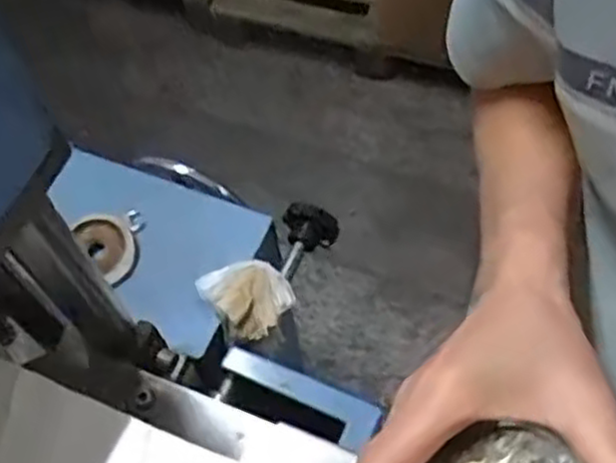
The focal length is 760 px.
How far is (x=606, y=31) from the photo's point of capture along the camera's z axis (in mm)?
309

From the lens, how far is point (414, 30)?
6.235 ft

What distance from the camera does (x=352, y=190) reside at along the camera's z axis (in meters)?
1.734

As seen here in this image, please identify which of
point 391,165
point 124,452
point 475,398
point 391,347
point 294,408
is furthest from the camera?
point 391,165

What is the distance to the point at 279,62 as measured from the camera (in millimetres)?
1752

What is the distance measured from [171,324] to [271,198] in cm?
90.5

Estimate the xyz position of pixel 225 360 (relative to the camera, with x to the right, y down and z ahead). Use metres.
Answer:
(-0.075, 0.118, 0.697)

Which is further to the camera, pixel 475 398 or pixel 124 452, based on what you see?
pixel 124 452

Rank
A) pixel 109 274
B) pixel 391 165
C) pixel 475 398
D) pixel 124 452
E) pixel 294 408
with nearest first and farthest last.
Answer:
1. pixel 475 398
2. pixel 124 452
3. pixel 294 408
4. pixel 109 274
5. pixel 391 165

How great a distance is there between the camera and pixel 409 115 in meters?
1.839

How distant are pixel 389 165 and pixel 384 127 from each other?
9.9 centimetres

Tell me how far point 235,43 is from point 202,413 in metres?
1.300

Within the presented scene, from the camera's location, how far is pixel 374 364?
151.2cm

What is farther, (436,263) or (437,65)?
(437,65)

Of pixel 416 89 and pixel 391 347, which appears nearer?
pixel 391 347

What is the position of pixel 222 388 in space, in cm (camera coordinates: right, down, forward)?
(-7.9, 14.5, 70.4)

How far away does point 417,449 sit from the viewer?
301mm

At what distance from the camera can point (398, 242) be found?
1685 millimetres

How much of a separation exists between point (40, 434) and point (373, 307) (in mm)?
1190

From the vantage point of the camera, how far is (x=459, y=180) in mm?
1797

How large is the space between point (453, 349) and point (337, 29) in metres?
1.589

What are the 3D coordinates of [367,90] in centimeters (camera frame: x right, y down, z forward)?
(14.3, -34.0, 183.6)

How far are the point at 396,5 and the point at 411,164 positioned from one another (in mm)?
391
